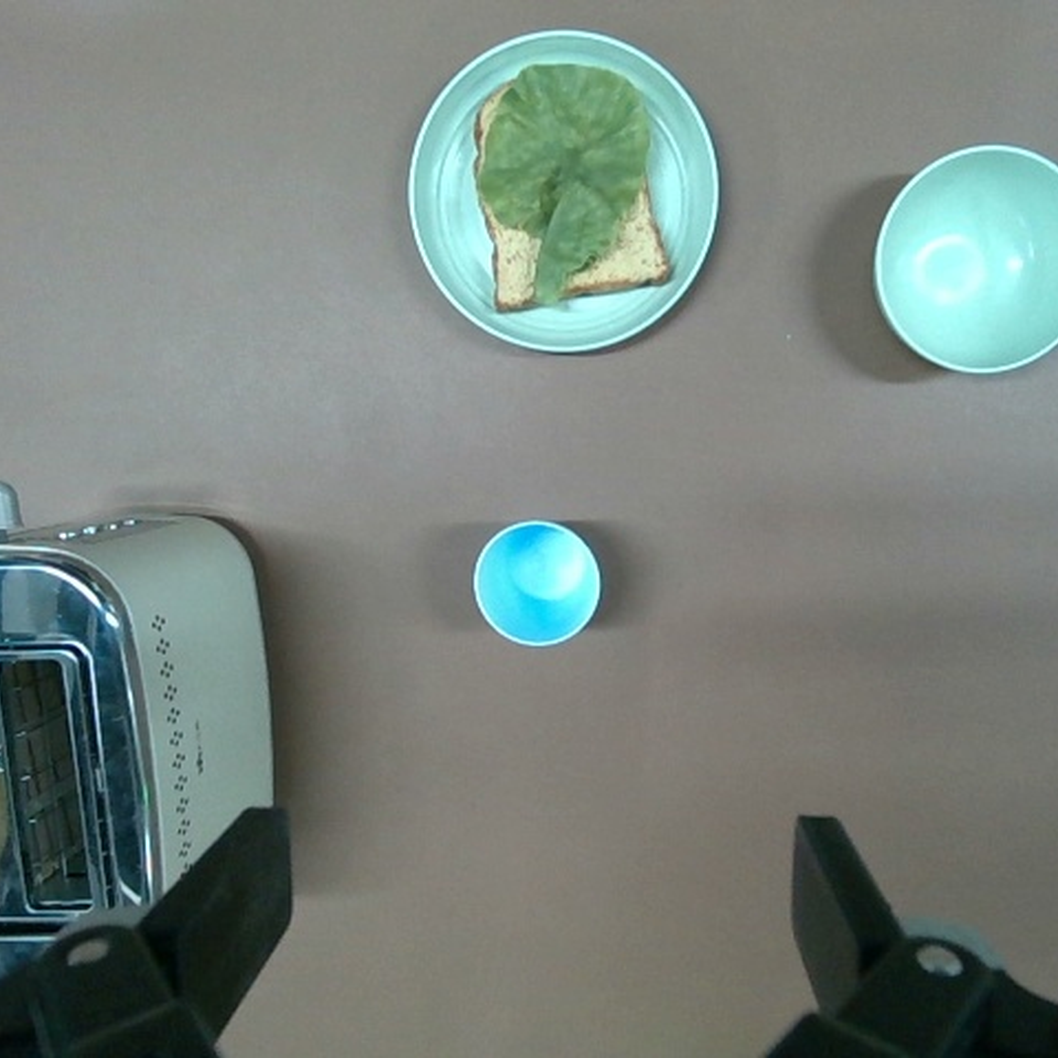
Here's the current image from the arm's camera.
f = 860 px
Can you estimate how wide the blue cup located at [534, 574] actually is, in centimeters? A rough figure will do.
8 cm wide.

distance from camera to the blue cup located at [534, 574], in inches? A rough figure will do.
Roughly 23 in.

